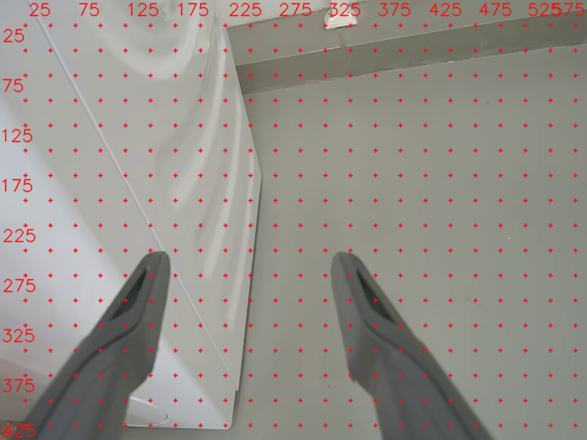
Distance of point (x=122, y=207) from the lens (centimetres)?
24.5 centimeters
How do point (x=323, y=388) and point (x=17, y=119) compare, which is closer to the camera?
Point (x=17, y=119)
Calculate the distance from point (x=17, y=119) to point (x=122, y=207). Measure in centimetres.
9.2 centimeters
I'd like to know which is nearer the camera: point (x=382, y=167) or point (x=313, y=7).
Point (x=382, y=167)
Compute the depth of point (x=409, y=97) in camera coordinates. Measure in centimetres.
85.1 centimeters
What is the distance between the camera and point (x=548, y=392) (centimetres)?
44.5 centimeters
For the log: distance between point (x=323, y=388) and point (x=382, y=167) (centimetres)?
39.3 centimeters
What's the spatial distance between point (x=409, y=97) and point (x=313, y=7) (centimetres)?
34.8 centimeters
